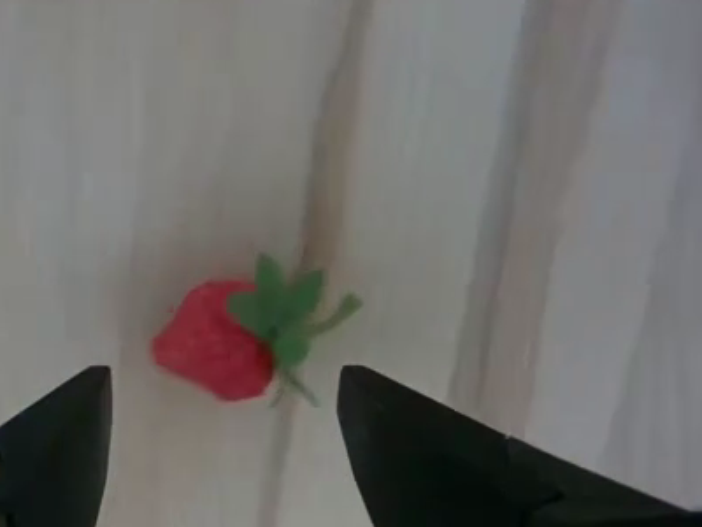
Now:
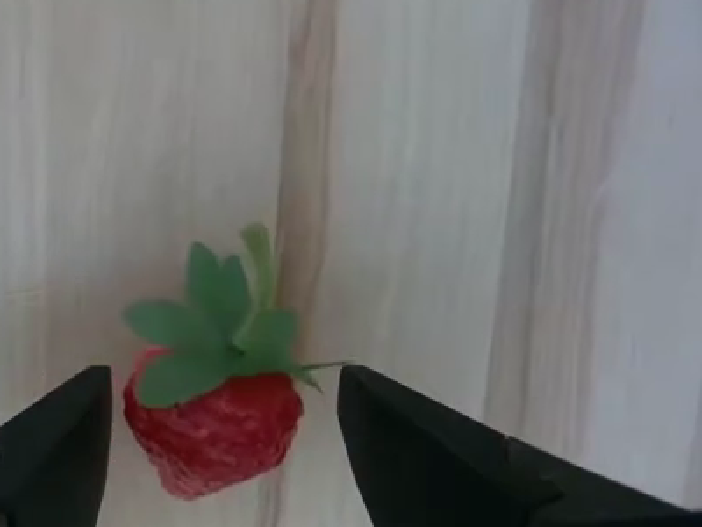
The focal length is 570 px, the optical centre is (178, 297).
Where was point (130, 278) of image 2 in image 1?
[190, 253]
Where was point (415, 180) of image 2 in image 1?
[411, 191]
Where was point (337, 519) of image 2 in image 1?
[334, 446]
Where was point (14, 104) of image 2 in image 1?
[113, 120]
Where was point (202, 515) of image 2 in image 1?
[231, 434]
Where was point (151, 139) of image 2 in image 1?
[212, 151]
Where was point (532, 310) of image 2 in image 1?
[498, 297]
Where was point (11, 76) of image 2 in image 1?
[112, 99]
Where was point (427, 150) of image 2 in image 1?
[422, 169]
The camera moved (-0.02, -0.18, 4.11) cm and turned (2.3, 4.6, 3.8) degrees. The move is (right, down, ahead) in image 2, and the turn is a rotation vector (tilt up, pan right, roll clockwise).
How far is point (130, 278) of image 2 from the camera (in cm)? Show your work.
Match in image 1: (190, 253)
Lens distortion: small
Corrected for the turn = (190, 253) rotated by (-2.3, -4.6, -3.8) degrees = (142, 277)
Shift in x = 142 - 130 = 12 px
Pixels from centre = 142 - 178 = -36 px
Depth = (focal length * move right - pixels from centre * move ahead) / shift = (570 * (-0.02) - (-36) * 4.11) / 12 = (-11.4 - (-147.96)) / 12 = 136.56 / 12 = 11.4 cm
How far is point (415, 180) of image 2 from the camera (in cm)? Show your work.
Match in image 1: (411, 191)
Lens distortion: small
Corrected for the turn = (411, 191) rotated by (-2.3, -4.6, -3.8) degrees = (351, 204)
Shift in x = 351 - 415 = -64 px
Pixels from centre = 351 - 178 = 173 px
Depth = (focal length * move right - pixels from centre * move ahead) / shift = (570 * (-0.02) - 173 * 4.11) / (-64) = (-11.4 - 711.03) / (-64) = -722.43 / (-64) = 11.3 cm
